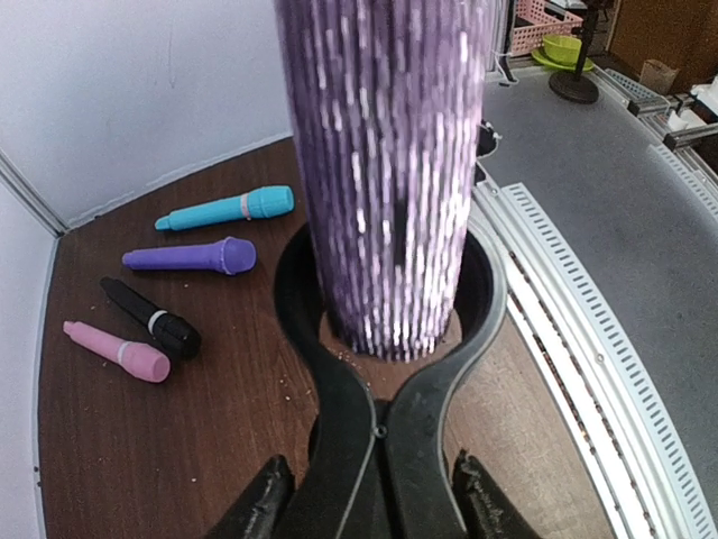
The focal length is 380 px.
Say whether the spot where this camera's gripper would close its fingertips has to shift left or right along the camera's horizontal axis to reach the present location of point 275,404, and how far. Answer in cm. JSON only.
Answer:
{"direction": "left", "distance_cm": 10.6}

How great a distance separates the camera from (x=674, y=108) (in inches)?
23.55

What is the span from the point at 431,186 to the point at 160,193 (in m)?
0.68

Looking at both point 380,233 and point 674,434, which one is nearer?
point 380,233

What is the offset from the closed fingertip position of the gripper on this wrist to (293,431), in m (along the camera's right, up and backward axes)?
(-0.083, -0.110, -0.290)

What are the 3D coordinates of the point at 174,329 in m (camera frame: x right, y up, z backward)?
(-0.237, -0.059, -0.418)

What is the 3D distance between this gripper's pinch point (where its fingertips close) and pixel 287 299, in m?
0.05

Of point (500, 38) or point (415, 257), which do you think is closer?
point (415, 257)

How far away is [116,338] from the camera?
429mm

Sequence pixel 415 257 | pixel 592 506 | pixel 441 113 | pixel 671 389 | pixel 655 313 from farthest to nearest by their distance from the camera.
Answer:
pixel 655 313 > pixel 671 389 > pixel 592 506 > pixel 415 257 > pixel 441 113

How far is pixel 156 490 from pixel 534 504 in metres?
0.42

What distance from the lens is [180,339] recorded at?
1.354 ft

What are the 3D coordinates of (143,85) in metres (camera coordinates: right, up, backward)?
(-0.389, 0.335, -0.512)

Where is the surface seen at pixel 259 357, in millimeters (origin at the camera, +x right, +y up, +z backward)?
(-130, -91, -432)

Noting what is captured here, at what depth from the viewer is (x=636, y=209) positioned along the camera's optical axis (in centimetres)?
48.4

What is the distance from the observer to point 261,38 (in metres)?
0.53

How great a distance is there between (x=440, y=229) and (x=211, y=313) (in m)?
0.45

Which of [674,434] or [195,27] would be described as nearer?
[674,434]

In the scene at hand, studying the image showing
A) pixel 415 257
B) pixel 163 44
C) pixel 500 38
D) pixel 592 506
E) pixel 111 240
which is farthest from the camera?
pixel 500 38

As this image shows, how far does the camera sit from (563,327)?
0.41 meters

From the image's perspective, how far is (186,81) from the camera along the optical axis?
54.3 centimetres

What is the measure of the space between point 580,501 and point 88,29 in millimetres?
914

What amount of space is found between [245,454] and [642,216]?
2.099 feet

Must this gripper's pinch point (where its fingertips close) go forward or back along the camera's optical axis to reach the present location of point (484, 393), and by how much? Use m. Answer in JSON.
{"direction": "forward", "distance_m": 0.290}

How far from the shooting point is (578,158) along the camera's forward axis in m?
0.55

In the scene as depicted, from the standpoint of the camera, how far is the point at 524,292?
0.44 metres
